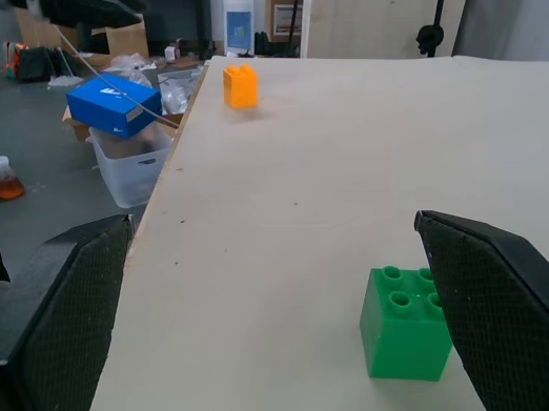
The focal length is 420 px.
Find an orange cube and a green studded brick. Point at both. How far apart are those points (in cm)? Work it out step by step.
Orange cube: pixel (239, 78), depth ≈ 46.1 cm
Green studded brick: pixel (403, 325), depth ≈ 16.5 cm
Difference in the image plane ≈ 19.5 cm
Depth difference = 46.1 − 16.5 = 29.6 cm
Straight-line distance = √(difference in the image plane² + depth difference²) = √(19.5² + 29.6²) = 35.4 cm
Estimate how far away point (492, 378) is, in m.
0.073
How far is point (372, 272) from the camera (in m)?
0.188
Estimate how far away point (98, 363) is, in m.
0.078
